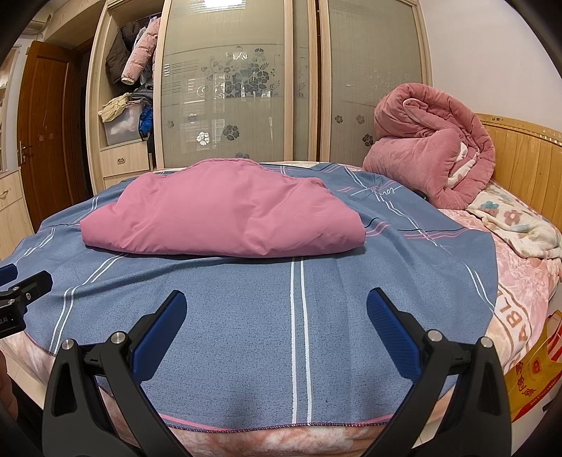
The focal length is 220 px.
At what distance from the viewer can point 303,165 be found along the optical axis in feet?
3.489

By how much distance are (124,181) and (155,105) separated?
0.508 meters

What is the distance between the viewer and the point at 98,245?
0.303 m

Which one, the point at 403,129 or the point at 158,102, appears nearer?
the point at 403,129

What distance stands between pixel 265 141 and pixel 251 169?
764 millimetres

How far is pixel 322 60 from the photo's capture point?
97.0 centimetres

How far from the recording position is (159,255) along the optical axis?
0.315 metres

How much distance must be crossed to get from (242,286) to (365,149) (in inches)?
49.91

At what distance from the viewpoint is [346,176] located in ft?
2.896

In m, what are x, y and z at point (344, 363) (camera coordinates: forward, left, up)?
(0.177, -0.065, -0.131)

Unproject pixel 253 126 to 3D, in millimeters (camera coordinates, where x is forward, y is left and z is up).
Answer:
(1122, 140, 580)

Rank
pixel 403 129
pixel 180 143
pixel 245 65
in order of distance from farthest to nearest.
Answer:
pixel 180 143
pixel 245 65
pixel 403 129

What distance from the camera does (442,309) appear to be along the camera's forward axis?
0.671ft

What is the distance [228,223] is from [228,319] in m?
0.150

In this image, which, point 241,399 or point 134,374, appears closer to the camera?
point 134,374

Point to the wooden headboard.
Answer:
(527, 165)

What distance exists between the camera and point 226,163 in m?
0.501

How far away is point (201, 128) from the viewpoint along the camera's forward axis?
1.089 metres
